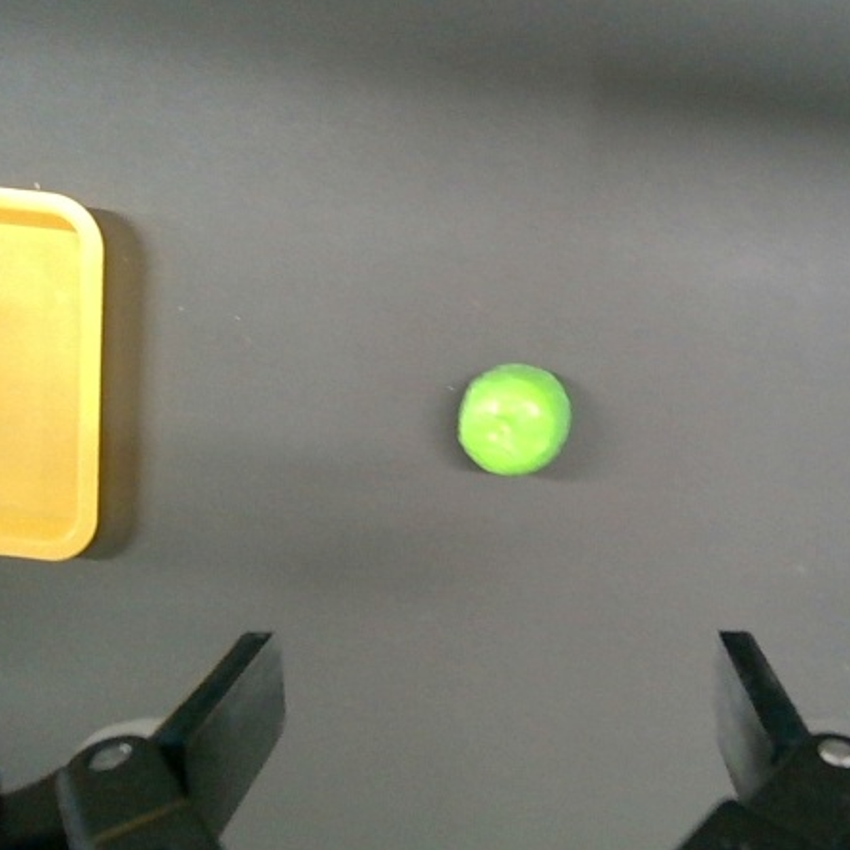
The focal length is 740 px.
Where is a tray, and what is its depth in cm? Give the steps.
Position in the image: (8, 257)
Edges: (10, 191), (10, 554)
Size in the image = 554 - 191 = 363 px
Physical size ~ 26.3 cm
Distance = focal length * physical size / size in the image = 740 * 26.3 / 363 = 53.6 cm
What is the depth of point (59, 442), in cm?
55.3
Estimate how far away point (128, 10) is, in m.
0.513
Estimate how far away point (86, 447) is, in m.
0.529
